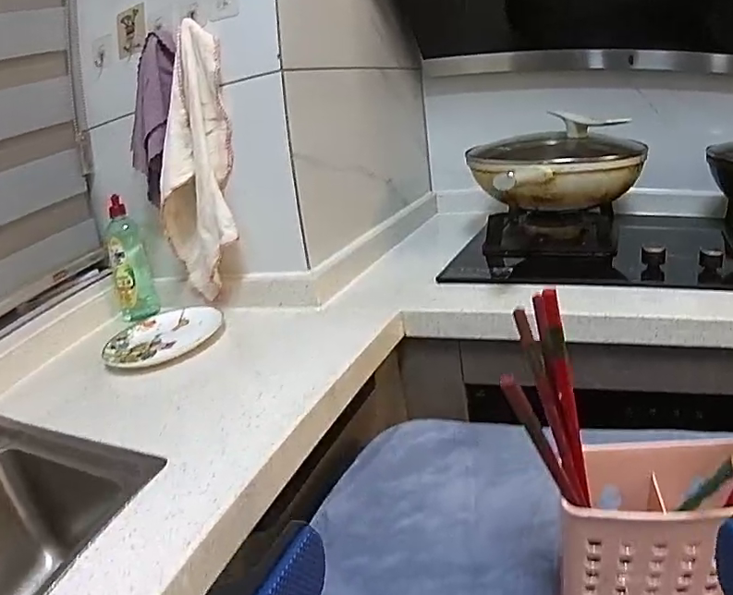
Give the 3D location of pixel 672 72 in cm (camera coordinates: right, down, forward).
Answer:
(61.7, -50.7, 102.5)

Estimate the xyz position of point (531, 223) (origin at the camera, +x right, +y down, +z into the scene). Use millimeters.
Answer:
(294, -138, 993)

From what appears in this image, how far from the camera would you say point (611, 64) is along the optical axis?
3.389ft

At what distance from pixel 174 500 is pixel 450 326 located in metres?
0.452

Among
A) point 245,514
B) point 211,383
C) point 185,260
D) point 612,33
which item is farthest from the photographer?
point 612,33

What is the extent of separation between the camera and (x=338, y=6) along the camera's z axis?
889 mm

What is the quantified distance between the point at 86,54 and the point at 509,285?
88.4 centimetres

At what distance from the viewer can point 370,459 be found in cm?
58.6

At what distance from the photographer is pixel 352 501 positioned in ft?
1.722

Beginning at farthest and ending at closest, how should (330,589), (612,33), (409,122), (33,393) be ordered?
(409,122)
(612,33)
(33,393)
(330,589)

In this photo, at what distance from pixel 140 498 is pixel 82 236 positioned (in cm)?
67.6

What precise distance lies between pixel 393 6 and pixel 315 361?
2.603ft

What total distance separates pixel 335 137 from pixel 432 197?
1.508 feet

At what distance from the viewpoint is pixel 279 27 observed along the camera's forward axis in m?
0.749

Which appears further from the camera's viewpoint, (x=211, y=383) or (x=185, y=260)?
(x=185, y=260)

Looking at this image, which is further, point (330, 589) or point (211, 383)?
point (211, 383)

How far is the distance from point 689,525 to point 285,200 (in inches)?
27.93

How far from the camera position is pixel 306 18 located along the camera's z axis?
2.659 ft

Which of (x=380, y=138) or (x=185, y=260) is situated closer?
(x=185, y=260)

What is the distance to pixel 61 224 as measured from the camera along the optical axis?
0.948m

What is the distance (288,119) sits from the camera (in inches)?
31.40

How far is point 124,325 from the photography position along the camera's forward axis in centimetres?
97.2

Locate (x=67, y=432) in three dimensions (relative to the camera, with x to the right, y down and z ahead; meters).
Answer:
(-0.390, 0.153, 0.640)
